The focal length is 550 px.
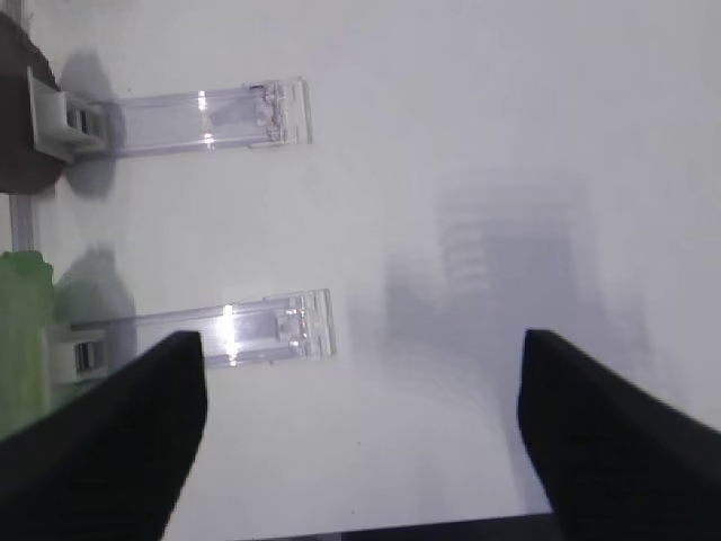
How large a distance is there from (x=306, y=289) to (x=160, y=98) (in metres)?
0.143

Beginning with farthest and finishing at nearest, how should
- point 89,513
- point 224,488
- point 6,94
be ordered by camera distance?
1. point 224,488
2. point 6,94
3. point 89,513

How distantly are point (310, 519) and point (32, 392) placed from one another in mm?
162

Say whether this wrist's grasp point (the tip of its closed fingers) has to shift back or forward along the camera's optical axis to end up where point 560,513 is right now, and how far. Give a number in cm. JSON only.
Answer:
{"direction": "back", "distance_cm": 2.0}

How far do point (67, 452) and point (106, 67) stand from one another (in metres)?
0.314

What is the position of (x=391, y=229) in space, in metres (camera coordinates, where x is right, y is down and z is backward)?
(0.016, -0.014, -0.323)

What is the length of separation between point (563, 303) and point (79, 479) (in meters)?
0.291

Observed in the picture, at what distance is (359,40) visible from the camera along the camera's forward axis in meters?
0.329

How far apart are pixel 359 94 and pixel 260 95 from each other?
5.9 cm

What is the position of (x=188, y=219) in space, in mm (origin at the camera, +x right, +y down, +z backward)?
(-103, -20, -325)

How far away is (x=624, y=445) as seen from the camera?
7.9cm

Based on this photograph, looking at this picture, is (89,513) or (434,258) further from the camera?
(434,258)

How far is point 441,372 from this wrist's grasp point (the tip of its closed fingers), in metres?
0.205

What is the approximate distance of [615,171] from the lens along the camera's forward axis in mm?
322

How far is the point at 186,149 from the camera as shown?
0.327 metres

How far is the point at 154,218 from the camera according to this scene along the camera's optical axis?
32.5cm

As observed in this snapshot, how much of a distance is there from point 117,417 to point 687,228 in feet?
1.075

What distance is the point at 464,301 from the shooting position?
32.0cm

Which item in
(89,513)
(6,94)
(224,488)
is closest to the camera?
(89,513)

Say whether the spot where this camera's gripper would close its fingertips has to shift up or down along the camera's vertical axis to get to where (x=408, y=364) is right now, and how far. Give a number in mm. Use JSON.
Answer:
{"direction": "down", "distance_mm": 40}

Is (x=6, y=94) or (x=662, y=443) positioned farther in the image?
(x=6, y=94)

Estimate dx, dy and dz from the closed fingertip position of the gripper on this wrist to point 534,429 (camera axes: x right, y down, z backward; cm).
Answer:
(3.5, 1.1, 1.0)

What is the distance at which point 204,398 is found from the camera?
121 mm

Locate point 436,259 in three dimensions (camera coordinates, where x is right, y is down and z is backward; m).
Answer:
(0.043, 0.004, -0.321)

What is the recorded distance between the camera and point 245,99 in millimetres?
328

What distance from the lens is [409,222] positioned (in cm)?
32.3
